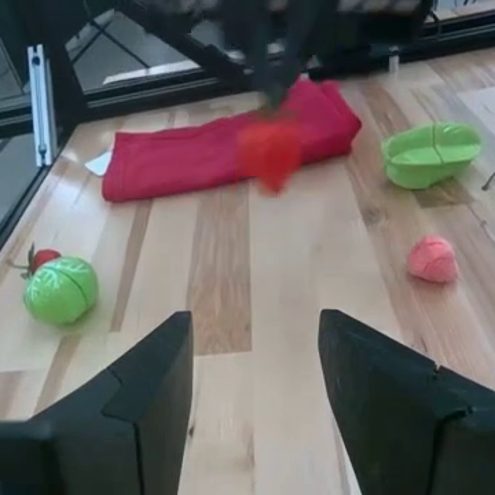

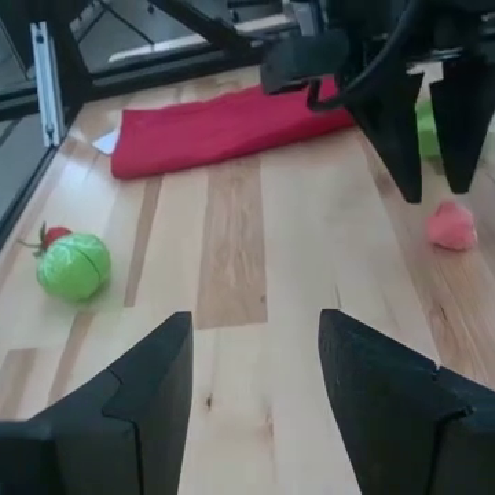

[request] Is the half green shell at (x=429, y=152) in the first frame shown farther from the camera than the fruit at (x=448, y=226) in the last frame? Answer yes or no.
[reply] yes
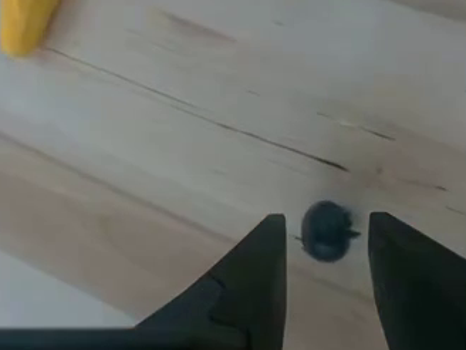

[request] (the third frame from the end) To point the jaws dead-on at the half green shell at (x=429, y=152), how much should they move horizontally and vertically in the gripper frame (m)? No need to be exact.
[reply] right: 0.15 metres / up: 0.01 metres
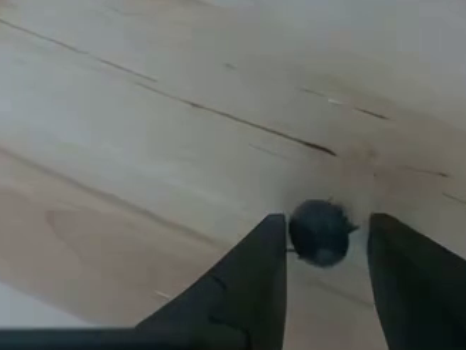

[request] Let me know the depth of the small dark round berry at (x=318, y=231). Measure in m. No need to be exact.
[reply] 0.10 metres
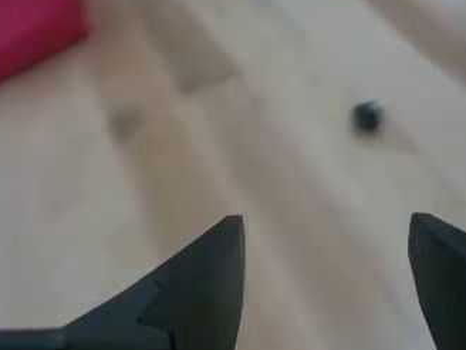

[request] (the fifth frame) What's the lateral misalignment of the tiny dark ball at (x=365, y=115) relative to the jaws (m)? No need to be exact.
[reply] right: 0.03 metres
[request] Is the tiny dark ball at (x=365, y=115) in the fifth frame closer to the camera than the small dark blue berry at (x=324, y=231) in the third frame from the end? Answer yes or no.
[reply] no
